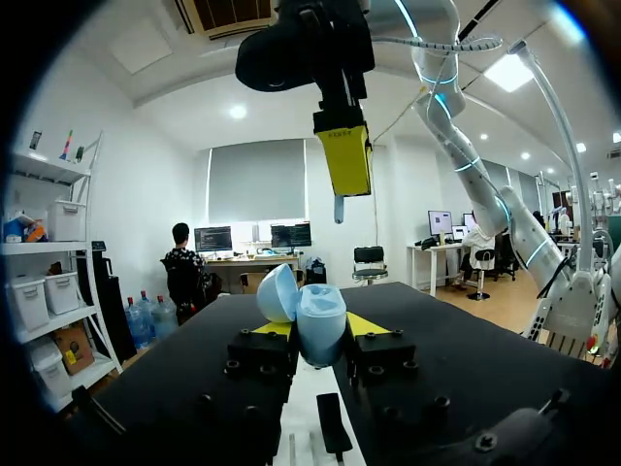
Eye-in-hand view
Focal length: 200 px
| which nearer the spot at column 172, row 143 or the open earbud case at column 309, row 313 | The open earbud case at column 309, row 313. |
| which nearer the spot at column 224, row 298 or the spot at column 470, row 233 | The spot at column 224, row 298. |
| the spot at column 291, row 243 distance from viewpoint | 2.66m. |
| camera depth of the spot at column 270, row 236 | 2.83m. |
